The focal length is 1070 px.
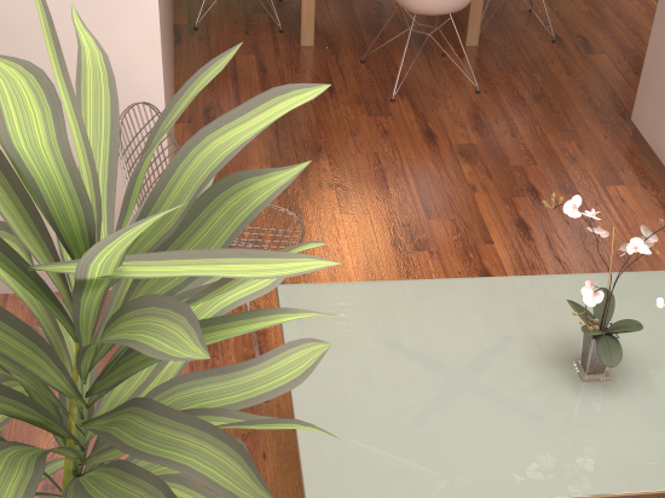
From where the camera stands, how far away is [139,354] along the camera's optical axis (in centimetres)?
123

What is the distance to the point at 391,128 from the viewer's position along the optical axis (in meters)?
5.34

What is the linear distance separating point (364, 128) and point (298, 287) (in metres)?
2.21

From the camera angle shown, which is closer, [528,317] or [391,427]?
[391,427]

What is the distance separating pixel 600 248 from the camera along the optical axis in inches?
178

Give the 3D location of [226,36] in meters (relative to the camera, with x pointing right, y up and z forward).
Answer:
(-0.59, 1.19, 6.17)

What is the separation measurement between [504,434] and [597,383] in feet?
1.18

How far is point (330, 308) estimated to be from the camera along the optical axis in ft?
10.4

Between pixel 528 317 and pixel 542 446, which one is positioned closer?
pixel 542 446

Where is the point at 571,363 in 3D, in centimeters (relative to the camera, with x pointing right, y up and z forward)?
(68, -32, 299)

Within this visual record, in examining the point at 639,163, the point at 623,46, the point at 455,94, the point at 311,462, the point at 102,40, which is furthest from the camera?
the point at 623,46

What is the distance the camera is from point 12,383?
4.82 feet

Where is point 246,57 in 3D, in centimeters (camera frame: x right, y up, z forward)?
(-47, 104, 595)

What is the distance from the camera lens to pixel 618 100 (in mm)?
5723

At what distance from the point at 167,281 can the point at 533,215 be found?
3642 mm

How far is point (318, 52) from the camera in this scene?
605cm

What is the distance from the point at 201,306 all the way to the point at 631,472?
1.67 meters

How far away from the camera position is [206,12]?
6221 mm

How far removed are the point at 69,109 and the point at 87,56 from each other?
0.15m

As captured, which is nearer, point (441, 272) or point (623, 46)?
point (441, 272)

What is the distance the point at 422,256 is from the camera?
441 centimetres

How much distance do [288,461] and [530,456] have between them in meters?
0.99

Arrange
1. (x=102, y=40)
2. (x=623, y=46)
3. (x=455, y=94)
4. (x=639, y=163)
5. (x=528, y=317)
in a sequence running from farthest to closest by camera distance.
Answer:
1. (x=623, y=46)
2. (x=455, y=94)
3. (x=639, y=163)
4. (x=102, y=40)
5. (x=528, y=317)
